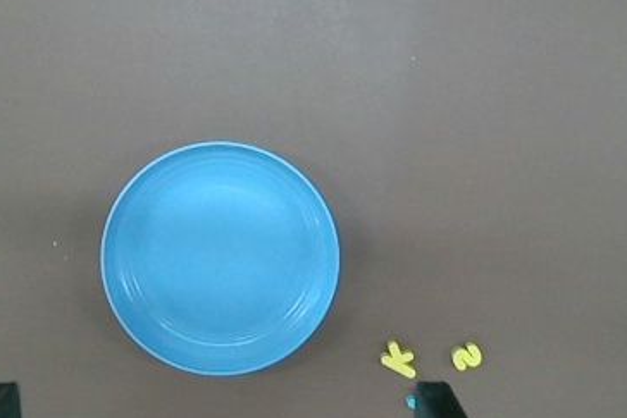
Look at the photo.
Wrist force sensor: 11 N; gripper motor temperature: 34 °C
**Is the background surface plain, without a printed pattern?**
Yes, it's plain.

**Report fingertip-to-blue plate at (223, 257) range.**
Roughly 41.3 cm

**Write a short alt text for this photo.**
A round blue plate on a grey-brown surface with two small yellow letter-shaped pieces nearby.

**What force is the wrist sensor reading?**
The wrist force sensor reads 11 N.

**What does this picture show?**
It shows a blue plate seen from above on a grey-brown surface, with two small yellow letter-like pieces, a bit of something teal, and dark gripper tips at the bottom edge.

